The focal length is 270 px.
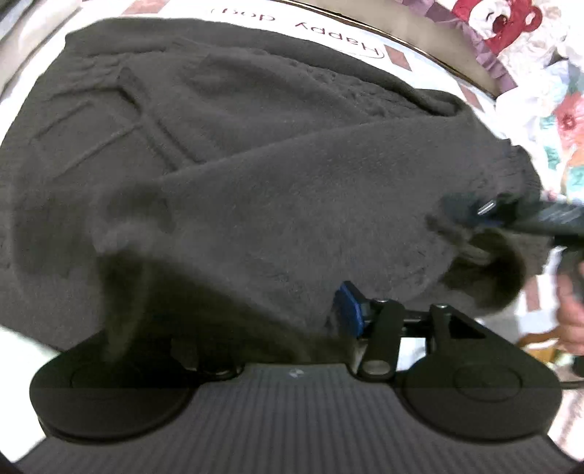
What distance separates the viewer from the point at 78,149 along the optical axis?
0.170 meters

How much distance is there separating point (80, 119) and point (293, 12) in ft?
1.230

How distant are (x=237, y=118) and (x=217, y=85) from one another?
41 mm

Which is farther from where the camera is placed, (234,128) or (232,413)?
(234,128)

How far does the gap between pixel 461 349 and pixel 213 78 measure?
10.10 inches

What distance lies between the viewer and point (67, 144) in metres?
0.168

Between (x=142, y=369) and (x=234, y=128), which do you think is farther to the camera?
(x=234, y=128)

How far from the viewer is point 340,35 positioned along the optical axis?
0.363 metres

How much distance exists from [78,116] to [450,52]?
0.618 meters

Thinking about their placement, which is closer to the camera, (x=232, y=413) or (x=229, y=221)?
(x=232, y=413)

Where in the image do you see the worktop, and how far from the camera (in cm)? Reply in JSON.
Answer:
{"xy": [431, 58], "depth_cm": 43.0}

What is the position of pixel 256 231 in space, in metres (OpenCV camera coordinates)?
(-0.025, 0.003, 0.181)

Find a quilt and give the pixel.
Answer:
(503, 22)

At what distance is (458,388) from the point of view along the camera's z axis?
49 mm

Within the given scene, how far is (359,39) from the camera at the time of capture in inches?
14.76

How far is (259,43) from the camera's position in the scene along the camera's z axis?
0.240 m

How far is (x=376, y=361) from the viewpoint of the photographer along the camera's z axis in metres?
0.064

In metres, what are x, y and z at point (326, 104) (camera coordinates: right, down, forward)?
(0.029, -0.108, 0.225)

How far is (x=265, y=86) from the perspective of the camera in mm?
220
